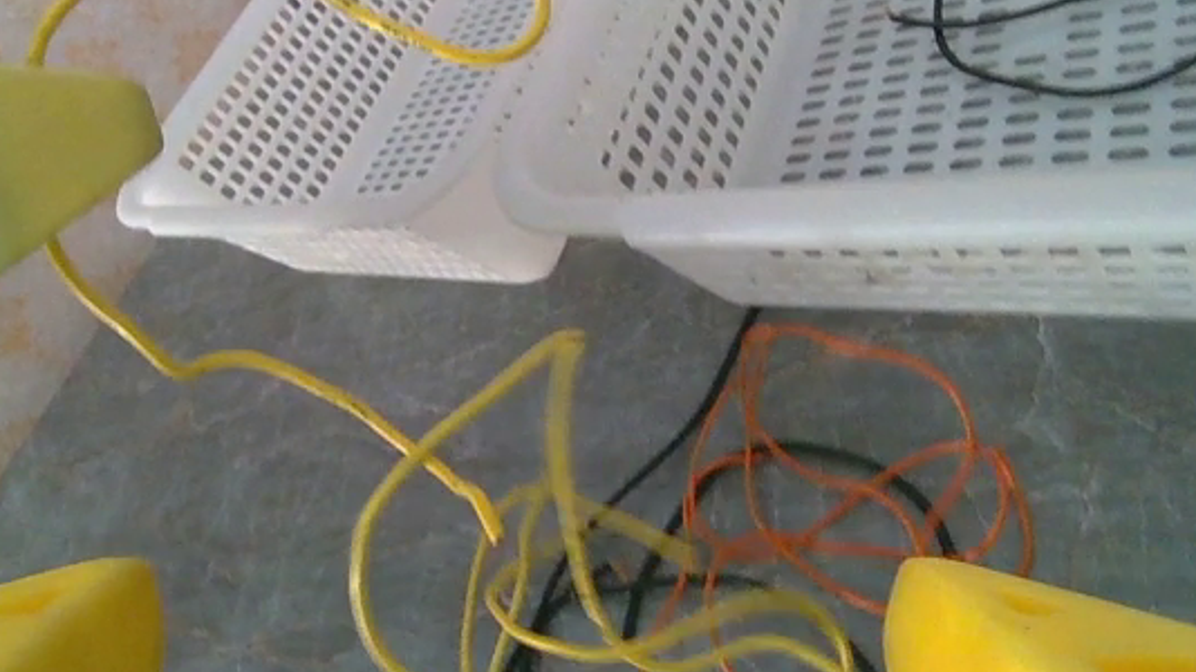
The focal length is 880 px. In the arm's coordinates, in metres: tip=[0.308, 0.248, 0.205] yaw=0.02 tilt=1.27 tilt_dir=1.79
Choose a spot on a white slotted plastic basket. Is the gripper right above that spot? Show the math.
White slotted plastic basket: pixel (729, 110)
Going straight down, the gripper lands: below the picture
Gap right in the picture: about 0.004 m
Gap up in the picture: about 0.250 m
Picture right, in the arm's axes = (cos(yaw), sin(yaw)) = (cos(0.02), sin(0.02)) = (1.000, 0.020)
Picture up, in the arm's axes = (-sin(yaw), cos(yaw)) = (-0.020, 1.000)
Move = gap right * picture right + gap up * picture up = 0.004 * (1.000, 0.020) + 0.250 * (-0.020, 1.000) = (-0.001, 0.250) m
Goal = tip + move = (0.308, 0.248) + (-0.001, 0.250) = (0.307, 0.498) m
Distance to move = sqrt((-0.001)^2 + 0.250^2) = 0.250 m
Lined up (within 0.02 m)? 0.250 >= 0.02, so no
